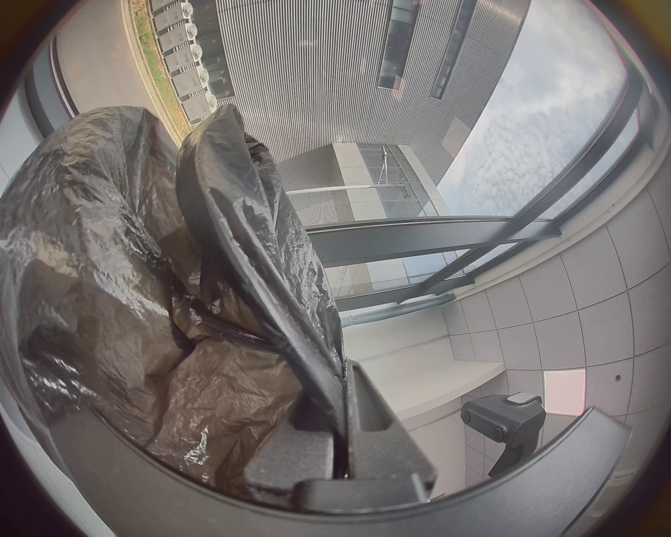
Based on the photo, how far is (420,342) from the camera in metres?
2.75

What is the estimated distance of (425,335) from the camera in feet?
9.20

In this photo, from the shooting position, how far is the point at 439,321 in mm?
2920

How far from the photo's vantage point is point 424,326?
2864 millimetres

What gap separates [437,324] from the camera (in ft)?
9.50

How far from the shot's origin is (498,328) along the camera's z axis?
6.160 feet

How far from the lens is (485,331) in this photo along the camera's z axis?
211.0 centimetres

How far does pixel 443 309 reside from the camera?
9.930 ft

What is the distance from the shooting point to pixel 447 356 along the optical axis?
2.68 metres

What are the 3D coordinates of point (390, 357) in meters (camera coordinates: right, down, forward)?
(0.883, 1.400, 2.619)
